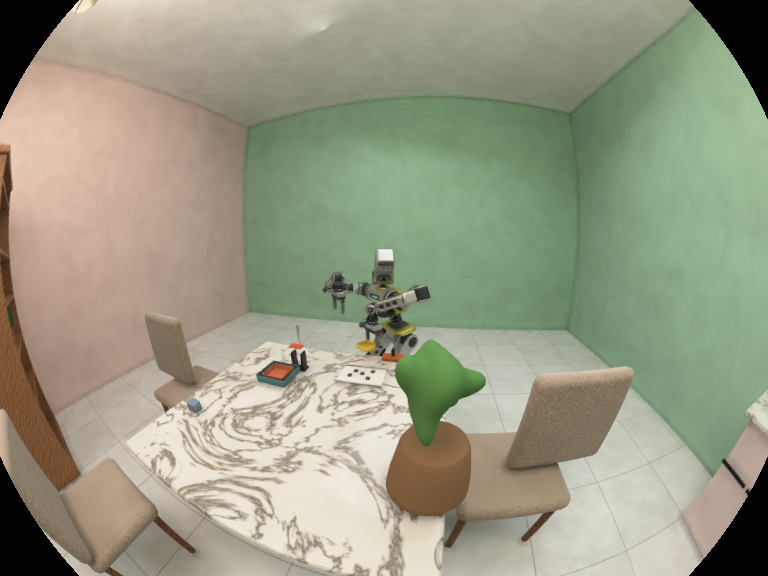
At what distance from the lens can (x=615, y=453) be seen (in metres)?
1.043

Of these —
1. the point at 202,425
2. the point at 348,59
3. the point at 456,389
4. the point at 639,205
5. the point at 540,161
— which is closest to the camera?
the point at 456,389

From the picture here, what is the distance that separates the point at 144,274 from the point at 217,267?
1.478 meters

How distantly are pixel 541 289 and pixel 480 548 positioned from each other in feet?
12.133

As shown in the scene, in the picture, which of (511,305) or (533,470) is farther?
(511,305)

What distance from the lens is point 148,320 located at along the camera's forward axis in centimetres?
128.2

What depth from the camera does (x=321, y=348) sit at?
3215 millimetres

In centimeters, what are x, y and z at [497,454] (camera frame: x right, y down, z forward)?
(53.2, 78.1, 92.3)

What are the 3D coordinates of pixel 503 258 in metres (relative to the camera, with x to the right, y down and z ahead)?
(1.828, -0.451, 3.556)

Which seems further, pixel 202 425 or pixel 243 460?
pixel 202 425

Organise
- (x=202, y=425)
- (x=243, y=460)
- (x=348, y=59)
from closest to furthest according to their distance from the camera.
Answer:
(x=243, y=460) → (x=202, y=425) → (x=348, y=59)

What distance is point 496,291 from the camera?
3679 mm

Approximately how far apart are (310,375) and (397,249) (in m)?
2.855

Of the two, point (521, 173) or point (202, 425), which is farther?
point (521, 173)

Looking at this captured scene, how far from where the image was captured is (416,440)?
57.8 cm

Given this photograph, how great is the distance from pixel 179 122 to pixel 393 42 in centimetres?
319.2

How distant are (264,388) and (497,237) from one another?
3.574 meters

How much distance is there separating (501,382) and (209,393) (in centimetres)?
255.0

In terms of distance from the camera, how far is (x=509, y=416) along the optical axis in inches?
70.88

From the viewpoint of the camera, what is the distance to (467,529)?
86.8 centimetres

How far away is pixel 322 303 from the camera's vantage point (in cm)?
426.9

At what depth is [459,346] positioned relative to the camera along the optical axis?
3262mm

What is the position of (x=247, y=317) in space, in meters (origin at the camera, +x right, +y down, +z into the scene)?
(-2.601, 0.562, 4.316)
